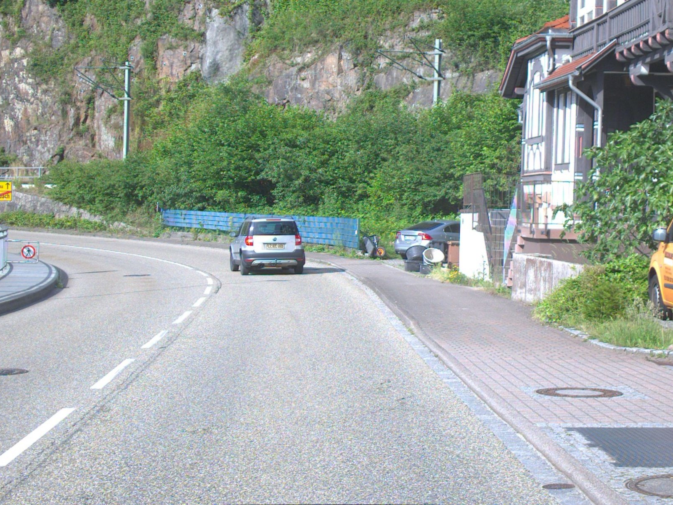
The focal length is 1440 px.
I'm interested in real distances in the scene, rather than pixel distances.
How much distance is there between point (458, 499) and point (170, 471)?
2029 millimetres

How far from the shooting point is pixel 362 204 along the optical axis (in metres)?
61.3

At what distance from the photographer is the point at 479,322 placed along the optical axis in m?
21.7

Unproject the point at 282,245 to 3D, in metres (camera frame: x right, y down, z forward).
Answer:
(-1.48, -0.19, 39.71)

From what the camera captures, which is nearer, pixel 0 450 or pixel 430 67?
pixel 0 450

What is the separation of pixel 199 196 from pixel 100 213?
35.5 feet

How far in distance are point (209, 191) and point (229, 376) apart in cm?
5241

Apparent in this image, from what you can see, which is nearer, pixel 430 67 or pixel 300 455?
pixel 300 455

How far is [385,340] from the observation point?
64.8 feet

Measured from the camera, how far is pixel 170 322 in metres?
23.1

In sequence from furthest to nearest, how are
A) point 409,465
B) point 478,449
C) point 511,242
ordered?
point 511,242 > point 478,449 > point 409,465

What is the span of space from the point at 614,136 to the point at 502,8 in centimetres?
4795

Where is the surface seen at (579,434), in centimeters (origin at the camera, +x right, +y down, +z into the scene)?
(180, 134, 1067)

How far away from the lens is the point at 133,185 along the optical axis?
74912mm

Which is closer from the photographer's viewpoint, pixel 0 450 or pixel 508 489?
pixel 508 489

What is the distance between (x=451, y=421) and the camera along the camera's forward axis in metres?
11.8

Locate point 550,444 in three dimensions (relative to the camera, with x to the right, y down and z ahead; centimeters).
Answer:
(152, 136, 1028)

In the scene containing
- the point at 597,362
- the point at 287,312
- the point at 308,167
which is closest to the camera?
the point at 597,362

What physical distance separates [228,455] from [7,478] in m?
1.55

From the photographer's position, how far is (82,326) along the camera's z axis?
73.1 feet

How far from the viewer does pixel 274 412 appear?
1222 cm

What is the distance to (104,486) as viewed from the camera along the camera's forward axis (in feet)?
28.8

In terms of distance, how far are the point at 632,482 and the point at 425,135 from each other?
5290 centimetres
